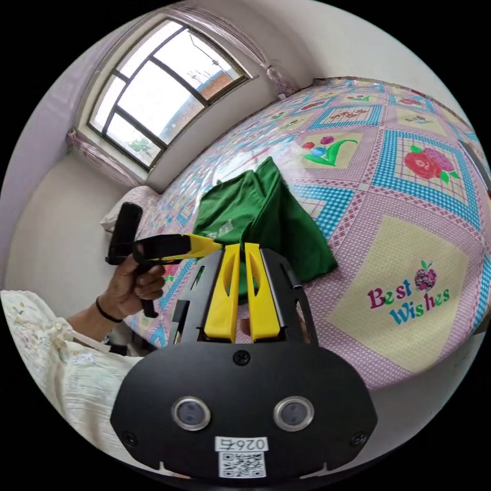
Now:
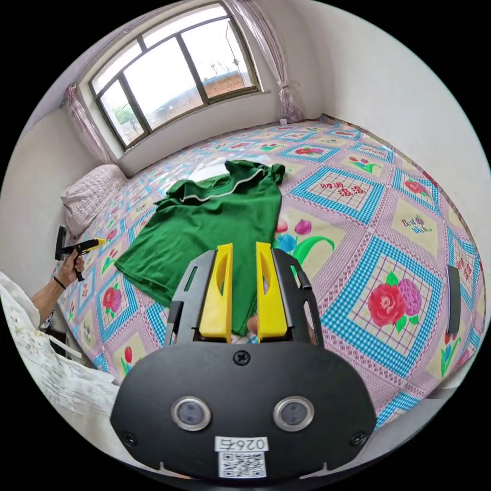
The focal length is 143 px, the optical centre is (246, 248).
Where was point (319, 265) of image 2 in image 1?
[350, 153]
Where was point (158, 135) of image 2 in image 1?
[174, 147]
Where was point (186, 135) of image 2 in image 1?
[200, 138]
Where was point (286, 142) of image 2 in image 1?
[291, 107]
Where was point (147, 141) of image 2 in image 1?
[166, 155]
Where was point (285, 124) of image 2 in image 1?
[285, 98]
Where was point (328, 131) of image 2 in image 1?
[323, 89]
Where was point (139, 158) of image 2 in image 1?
[165, 172]
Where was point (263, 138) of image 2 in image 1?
[270, 113]
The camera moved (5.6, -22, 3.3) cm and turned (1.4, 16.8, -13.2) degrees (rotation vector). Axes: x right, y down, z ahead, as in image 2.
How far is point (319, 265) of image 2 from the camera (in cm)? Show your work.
In image 1: (350, 153)
Lens distortion: too large to triangulate
Estimated depth ≈ 31.3 cm
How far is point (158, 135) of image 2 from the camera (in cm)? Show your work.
In image 1: (174, 147)
Lens distortion: too large to triangulate
Estimated depth ≈ 147.3 cm
